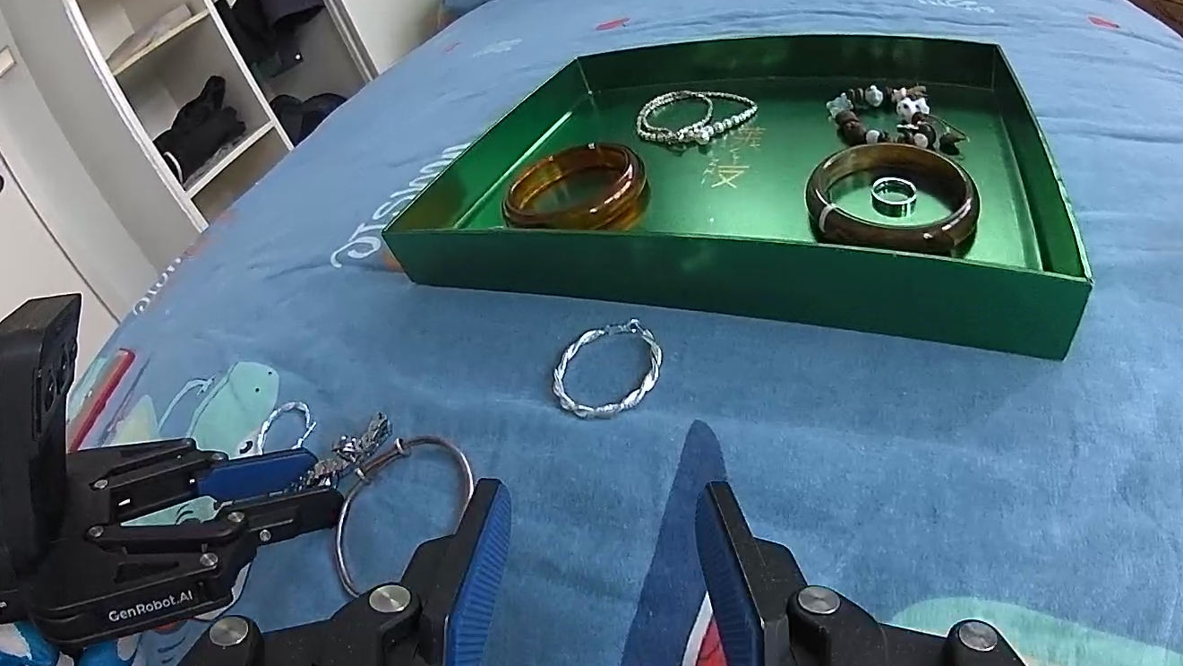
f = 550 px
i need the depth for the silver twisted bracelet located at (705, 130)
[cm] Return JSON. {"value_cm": 28.1}
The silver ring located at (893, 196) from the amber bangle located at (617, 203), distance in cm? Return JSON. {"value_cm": 12.5}
